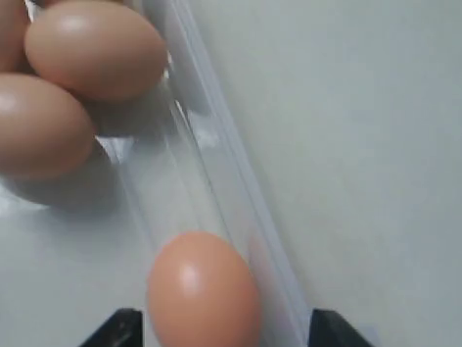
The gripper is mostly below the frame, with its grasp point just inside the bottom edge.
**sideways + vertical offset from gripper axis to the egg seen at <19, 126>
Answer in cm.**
left by 7.6 / up by 4.0

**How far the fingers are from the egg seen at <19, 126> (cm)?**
11.5

